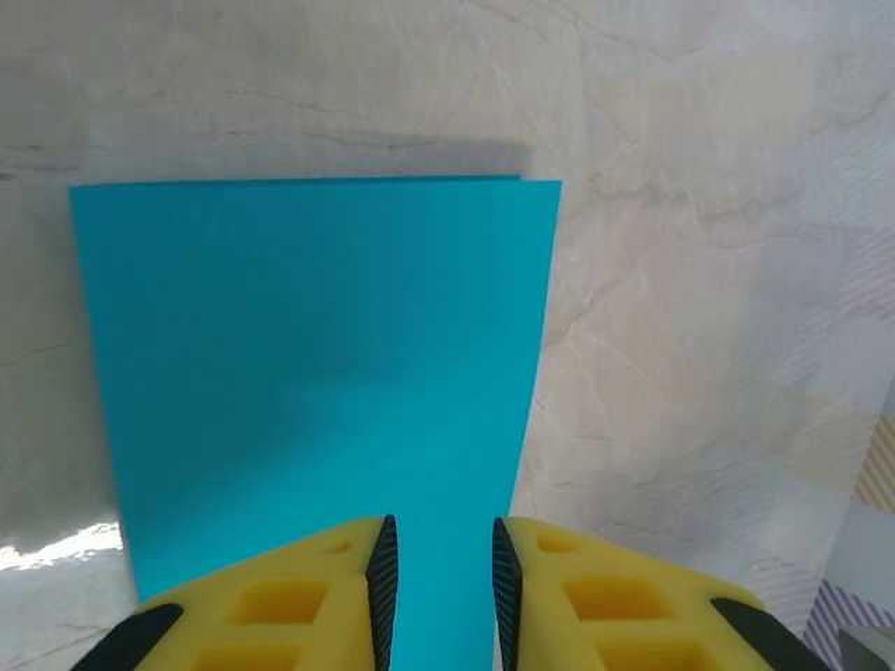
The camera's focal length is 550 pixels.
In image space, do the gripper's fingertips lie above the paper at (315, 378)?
No.
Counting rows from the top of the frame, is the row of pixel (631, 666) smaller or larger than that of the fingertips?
The row number is larger for pixel (631, 666).
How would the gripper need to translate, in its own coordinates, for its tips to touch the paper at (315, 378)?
Travel 2.5 centimetres to the left, 1.8 centimetres up and 2.4 centimetres forward.
